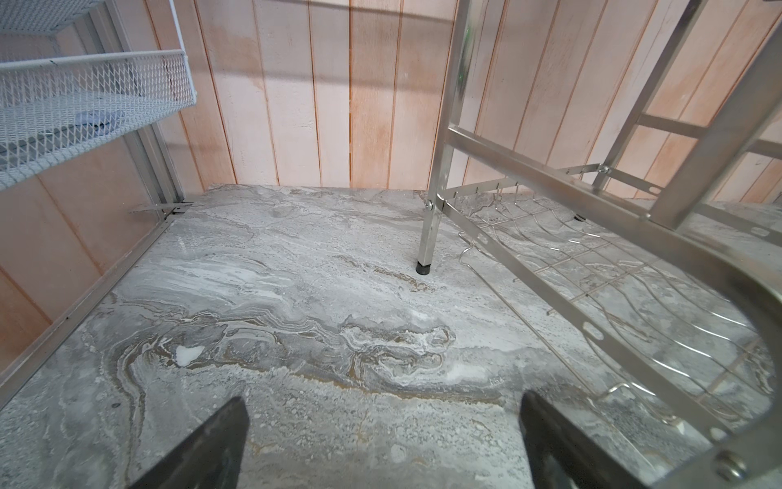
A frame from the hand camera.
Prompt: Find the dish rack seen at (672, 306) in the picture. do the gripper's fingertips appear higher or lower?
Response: lower

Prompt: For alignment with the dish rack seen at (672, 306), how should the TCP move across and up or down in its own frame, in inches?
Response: right by 12.5 in, down by 3.9 in

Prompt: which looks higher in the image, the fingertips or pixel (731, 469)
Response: the fingertips

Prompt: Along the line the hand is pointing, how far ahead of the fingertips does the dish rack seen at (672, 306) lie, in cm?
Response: around 17.9 cm

